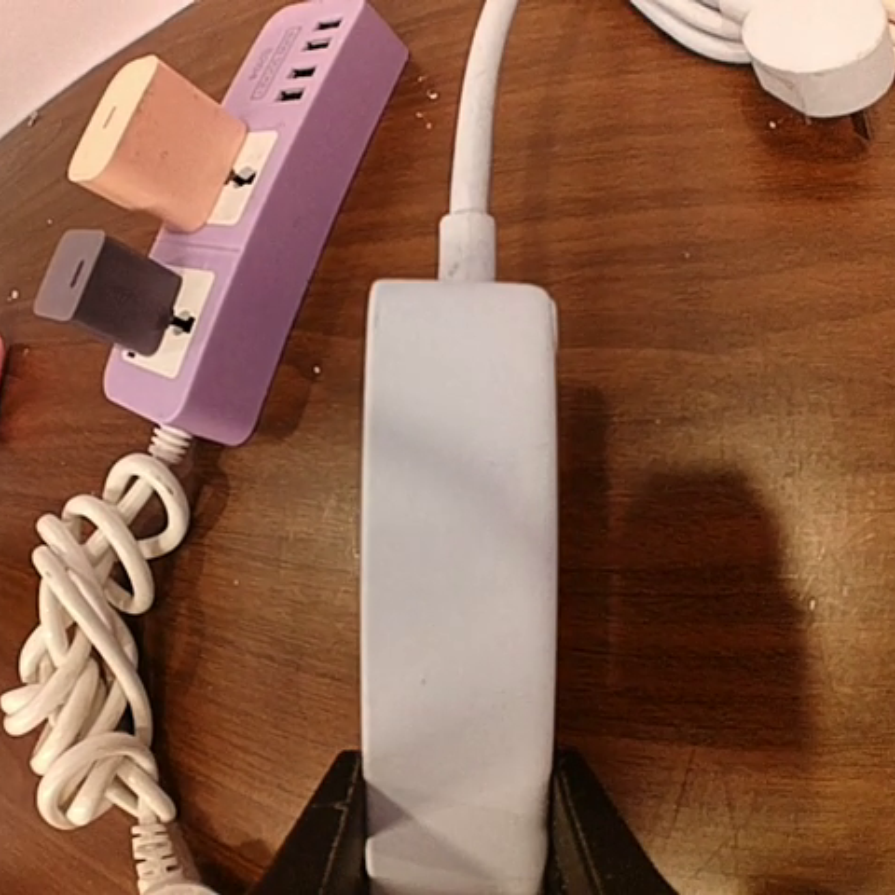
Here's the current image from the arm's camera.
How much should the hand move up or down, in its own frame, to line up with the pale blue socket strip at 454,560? Up 4.0 cm.
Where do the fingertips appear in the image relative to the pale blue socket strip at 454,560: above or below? Below.
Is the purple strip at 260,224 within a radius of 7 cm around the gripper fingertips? No.
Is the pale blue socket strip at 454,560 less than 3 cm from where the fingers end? No.
